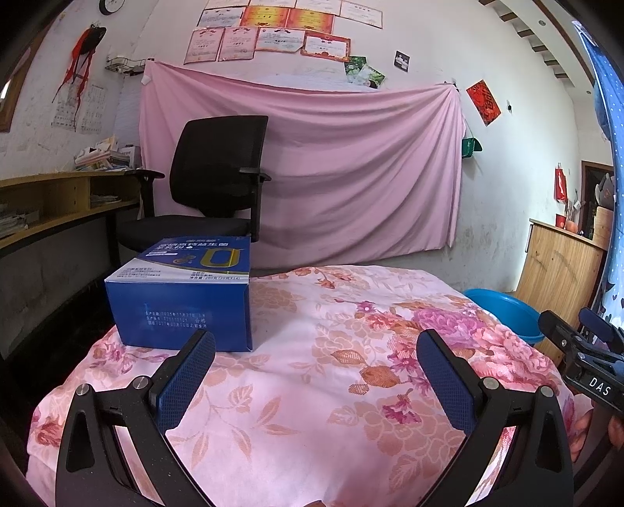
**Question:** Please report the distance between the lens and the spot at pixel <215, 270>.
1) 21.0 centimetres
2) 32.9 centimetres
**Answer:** 1) 21.0 centimetres

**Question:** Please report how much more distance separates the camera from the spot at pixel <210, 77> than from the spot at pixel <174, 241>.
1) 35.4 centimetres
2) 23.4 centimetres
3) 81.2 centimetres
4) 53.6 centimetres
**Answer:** 4) 53.6 centimetres

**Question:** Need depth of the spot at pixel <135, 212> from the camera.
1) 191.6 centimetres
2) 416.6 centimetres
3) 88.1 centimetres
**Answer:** 3) 88.1 centimetres

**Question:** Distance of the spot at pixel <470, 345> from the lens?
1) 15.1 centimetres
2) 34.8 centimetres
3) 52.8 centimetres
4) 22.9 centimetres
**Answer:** 4) 22.9 centimetres

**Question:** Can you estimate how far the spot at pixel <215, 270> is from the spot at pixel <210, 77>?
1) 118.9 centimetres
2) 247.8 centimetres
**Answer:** 1) 118.9 centimetres

